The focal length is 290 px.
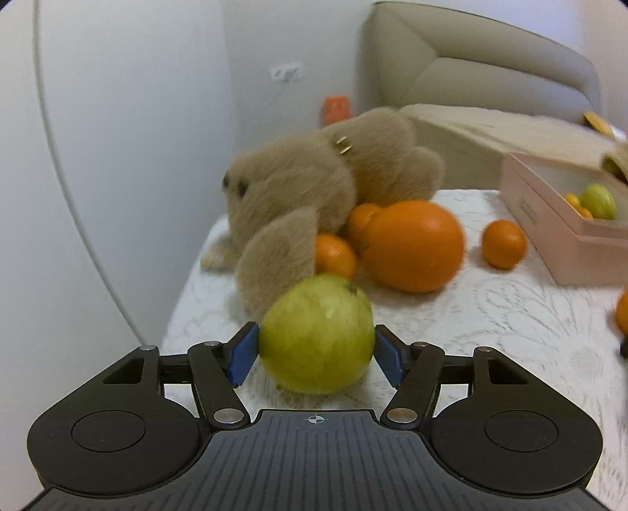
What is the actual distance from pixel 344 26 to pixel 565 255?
1.527 metres

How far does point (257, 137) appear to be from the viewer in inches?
58.22

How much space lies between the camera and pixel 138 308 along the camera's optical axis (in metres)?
0.477

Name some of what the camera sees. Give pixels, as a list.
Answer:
- lace cloth (491, 315)

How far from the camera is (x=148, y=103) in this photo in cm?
52.7

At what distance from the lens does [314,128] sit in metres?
1.469

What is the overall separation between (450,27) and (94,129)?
1539mm

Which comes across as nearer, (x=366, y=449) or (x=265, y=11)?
(x=366, y=449)

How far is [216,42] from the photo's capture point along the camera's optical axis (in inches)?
39.75

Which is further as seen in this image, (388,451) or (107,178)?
(107,178)

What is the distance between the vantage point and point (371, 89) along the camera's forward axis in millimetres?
1347

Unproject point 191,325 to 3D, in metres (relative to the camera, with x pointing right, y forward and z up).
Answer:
(-0.096, 0.209, -0.051)

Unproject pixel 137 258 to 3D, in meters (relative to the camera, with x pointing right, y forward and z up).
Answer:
(-0.346, 0.495, 0.003)

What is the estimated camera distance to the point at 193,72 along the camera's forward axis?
30.87 inches

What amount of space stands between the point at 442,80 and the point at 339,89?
0.537 meters

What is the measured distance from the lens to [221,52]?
1.092m

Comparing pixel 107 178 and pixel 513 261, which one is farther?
pixel 107 178

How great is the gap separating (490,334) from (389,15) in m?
1.494
